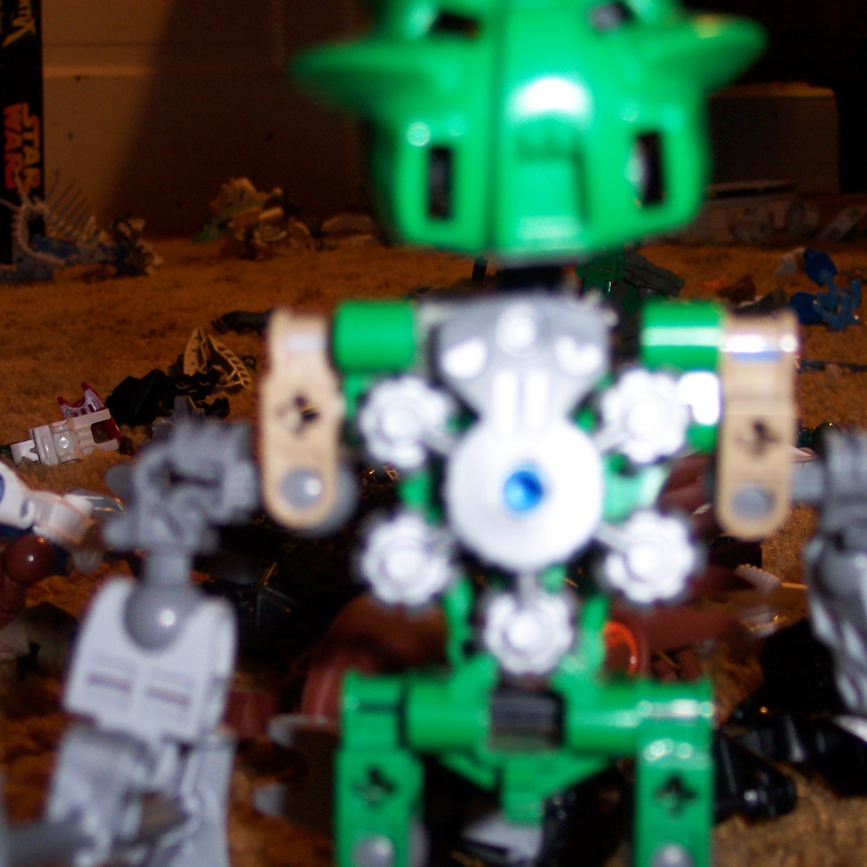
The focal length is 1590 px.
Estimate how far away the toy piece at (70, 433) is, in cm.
59.3
